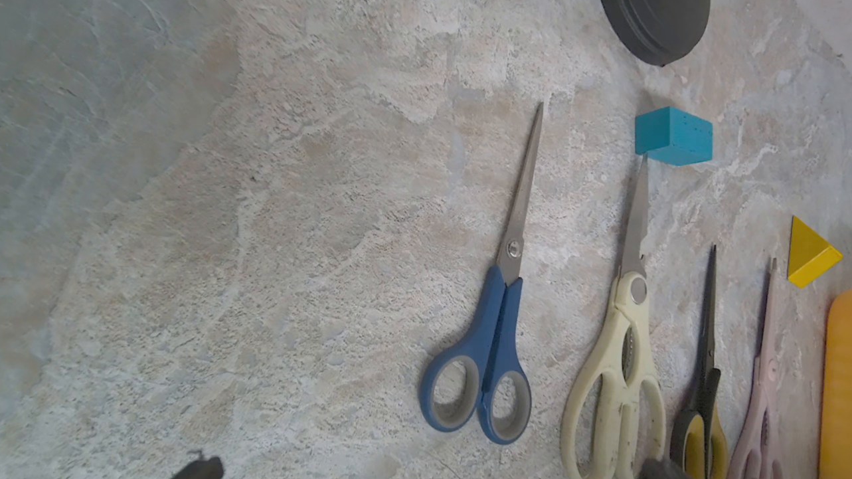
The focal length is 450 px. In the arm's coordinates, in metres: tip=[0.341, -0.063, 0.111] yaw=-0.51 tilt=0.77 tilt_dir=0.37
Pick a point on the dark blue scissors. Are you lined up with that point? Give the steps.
Dark blue scissors: pixel (484, 349)
Where the gripper would land, going straight down: (304, 381)
Gap right in the image ≈ 0.084 m
Gap up in the image ≈ 0.006 m
Image right, in the arm's axes = (cos(yaw), sin(yaw)) = (cos(-0.51), sin(-0.51)) = (0.873, -0.488)
Image up, in the arm's axes = (-sin(yaw), cos(yaw)) = (0.488, 0.873)
Move = gap right × image right + gap up × image up = 0.084 × (0.873, -0.488) + 0.006 × (0.488, 0.873) = (0.076, -0.036) m
Target = tip + move = (0.341, -0.063) + (0.076, -0.036) = (0.417, -0.099) m
Distance to move = √(0.076² + (-0.036)²) = 0.084 m
Lined up (within 0.02 m)? 0.084 ≥ 0.02, so no
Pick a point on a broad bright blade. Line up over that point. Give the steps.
Broad bright blade: pixel (511, 244)
Where the gripper would land, going straight down: (304, 381)
Gap right in the image ≈ 0.105 m
Gap up in the image ≈ 0.053 m
Image right, in the arm's axes = (cos(yaw), sin(yaw)) = (cos(-0.51), sin(-0.51)) = (0.873, -0.488)
Image up, in the arm's axes = (-sin(yaw), cos(yaw)) = (0.488, 0.873)
Move = gap right × image right + gap up × image up = 0.105 × (0.873, -0.488) + 0.053 × (0.488, 0.873) = (0.118, -0.005) m
Target = tip + move = (0.341, -0.063) + (0.118, -0.005) = (0.459, -0.068) m
Distance to move = √(0.118² + (-0.005)²) = 0.118 m
Lined up before moving (within 0.02 m)? 0.118 ≥ 0.02, so no
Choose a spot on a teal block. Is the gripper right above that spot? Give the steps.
Teal block: pixel (675, 136)
Where the gripper would land, going straight down: (304, 381)
Gap right in the image ≈ 0.220 m
Gap up in the image ≈ 0.119 m
Image right, in the arm's axes = (cos(yaw), sin(yaw)) = (cos(-0.51), sin(-0.51)) = (0.873, -0.488)
Image up, in the arm's axes = (-sin(yaw), cos(yaw)) = (0.488, 0.873)
Move = gap right × image right + gap up × image up = 0.220 × (0.873, -0.488) + 0.119 × (0.488, 0.873) = (0.250, -0.003) m
Target = tip + move = (0.341, -0.063) + (0.250, -0.003) = (0.591, -0.066) m
Distance to move = √(0.250² + (-0.003)²) = 0.250 m
Lined up (within 0.02 m)? 0.250 ≥ 0.02, so no
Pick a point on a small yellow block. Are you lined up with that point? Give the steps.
Small yellow block: pixel (812, 256)
Where the gripper would land, going straight down: (304, 381)
Gap right in the image ≈ 0.438 m
Gap up in the image ≈ 0.051 m
Image right, in the arm's axes = (cos(yaw), sin(yaw)) = (cos(-0.51), sin(-0.51)) = (0.873, -0.488)
Image up, in the arm's axes = (-sin(yaw), cos(yaw)) = (0.488, 0.873)
Move = gap right × image right + gap up × image up = 0.438 × (0.873, -0.488) + 0.051 × (0.488, 0.873) = (0.407, -0.169) m
Target = tip + move = (0.341, -0.063) + (0.407, -0.169) = (0.748, -0.232) m
Distance to move = √(0.407² + (-0.169)²) = 0.441 m
Lined up (within 0.02 m)? 0.441 ≥ 0.02, so no
